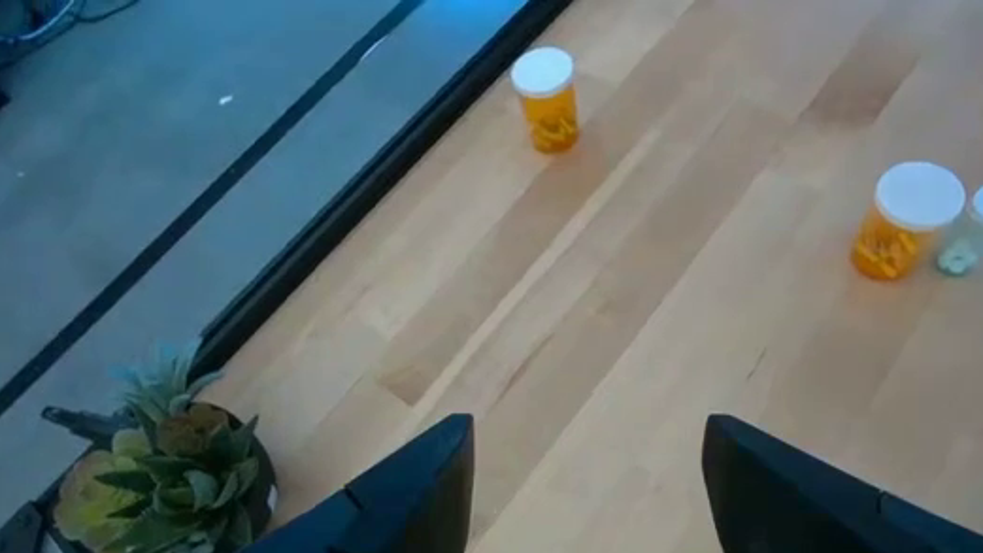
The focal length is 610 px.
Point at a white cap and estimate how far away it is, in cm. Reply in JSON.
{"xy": [540, 74], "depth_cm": 43.9}
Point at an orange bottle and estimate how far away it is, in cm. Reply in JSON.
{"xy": [917, 191], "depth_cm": 34.5}
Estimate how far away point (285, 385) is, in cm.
44.3
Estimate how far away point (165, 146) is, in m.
1.953
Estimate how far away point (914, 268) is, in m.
0.395
